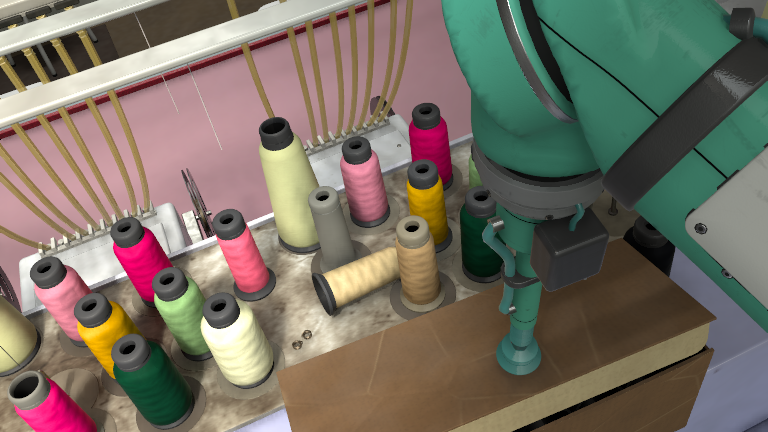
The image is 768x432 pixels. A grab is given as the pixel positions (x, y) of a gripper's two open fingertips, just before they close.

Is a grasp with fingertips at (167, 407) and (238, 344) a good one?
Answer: No

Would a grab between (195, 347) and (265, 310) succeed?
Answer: Yes

